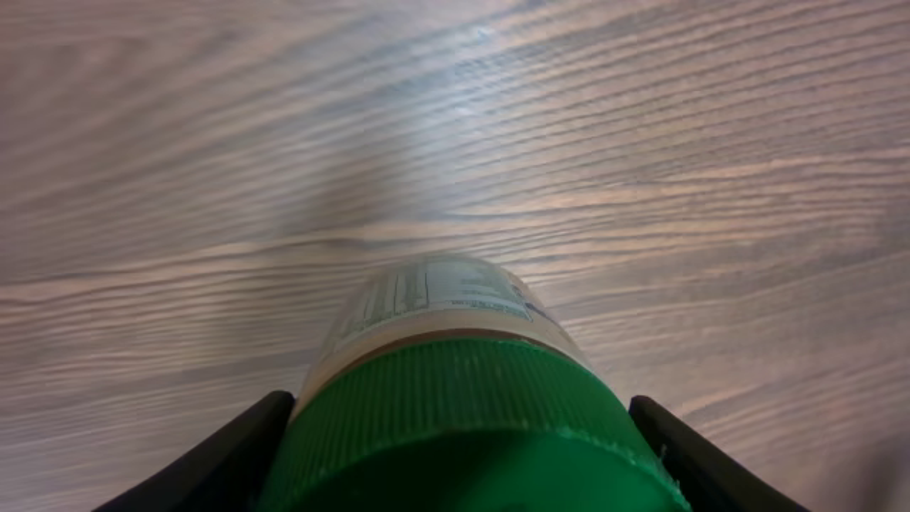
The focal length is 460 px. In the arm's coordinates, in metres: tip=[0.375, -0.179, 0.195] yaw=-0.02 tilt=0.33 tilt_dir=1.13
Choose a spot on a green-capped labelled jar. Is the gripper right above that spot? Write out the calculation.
Green-capped labelled jar: at (452, 418)
Where the gripper would land: (411, 261)
Offset right in the picture ≈ -0.004 m
Offset up in the picture ≈ 0.018 m (measured in the arm's xy plane; from this camera angle, the point appears below the landing spot)
Picture right, in the arm's axes = (cos(yaw), sin(yaw)) = (cos(-0.02), sin(-0.02)) = (1.000, -0.020)
Picture up, in the arm's axes = (-sin(yaw), cos(yaw)) = (0.020, 1.000)
Move = offset right × picture right + offset up × picture up = -0.004 × (1.000, -0.020) + 0.018 × (0.020, 1.000) = (-0.004, 0.018) m
New position = tip + move = (0.375, -0.179) + (-0.004, 0.018) = (0.371, -0.161) m
Distance to move = √((-0.004)² + 0.018²) = 0.018 m
Lined up (within 0.02 m)? 0.018 < 0.02, so yes
